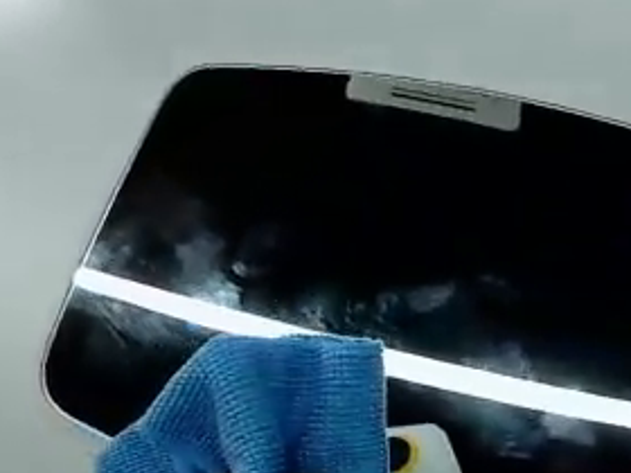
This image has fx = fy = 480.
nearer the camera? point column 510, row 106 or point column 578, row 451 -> point column 578, row 451
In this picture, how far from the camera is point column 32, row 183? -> approx. 8.0 in
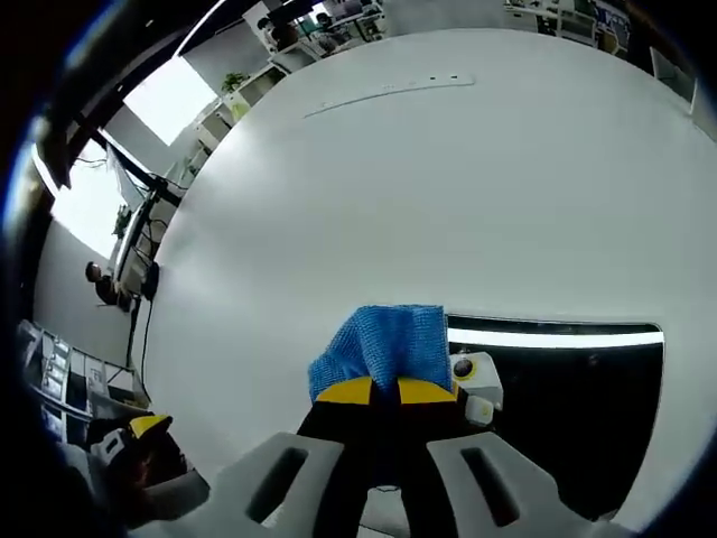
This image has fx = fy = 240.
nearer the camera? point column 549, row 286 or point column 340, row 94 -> point column 549, row 286
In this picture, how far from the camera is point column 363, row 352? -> approx. 4.4 in
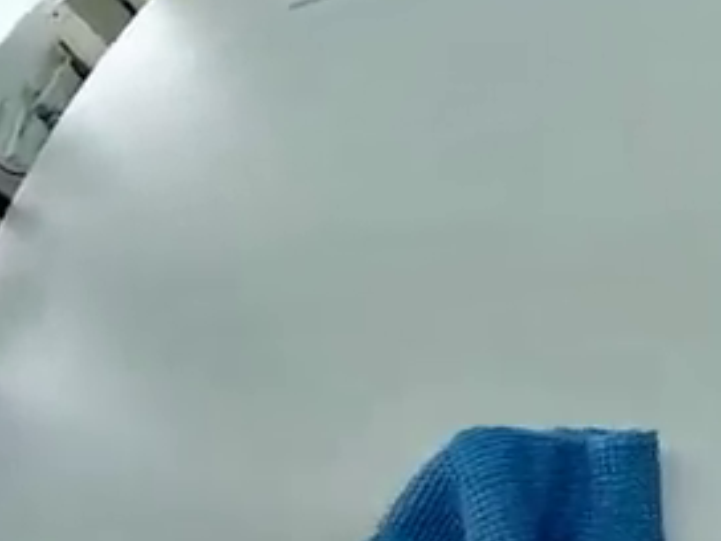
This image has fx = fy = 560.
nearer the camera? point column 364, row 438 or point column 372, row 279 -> point column 364, row 438
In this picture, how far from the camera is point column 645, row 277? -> approx. 5.9 in
